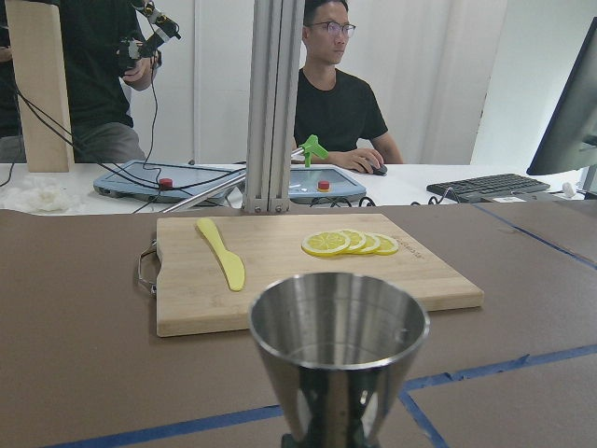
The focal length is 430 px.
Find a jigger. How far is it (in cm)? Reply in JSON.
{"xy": [339, 336], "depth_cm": 17.3}
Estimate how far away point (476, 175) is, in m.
1.478
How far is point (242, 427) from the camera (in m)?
0.288
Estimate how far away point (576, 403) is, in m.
0.337
